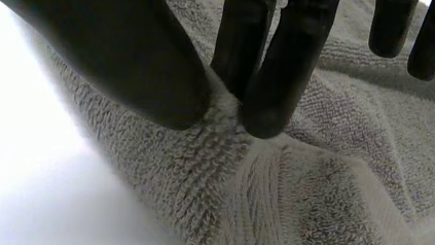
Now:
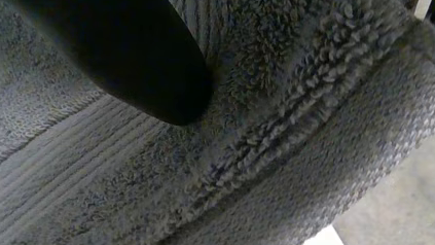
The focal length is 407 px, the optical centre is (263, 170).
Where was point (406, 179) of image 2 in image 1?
out of view
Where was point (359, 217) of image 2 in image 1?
out of view
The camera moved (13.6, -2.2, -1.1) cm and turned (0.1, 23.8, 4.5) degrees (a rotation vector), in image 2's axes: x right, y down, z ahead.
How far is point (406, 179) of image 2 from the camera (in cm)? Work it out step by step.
Same point in image 1: out of view, so can't triangulate
Depth by eye: about 61.3 cm
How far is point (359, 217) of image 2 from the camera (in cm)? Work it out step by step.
Same point in image 1: out of view, so can't triangulate
Depth by eye: about 65.2 cm
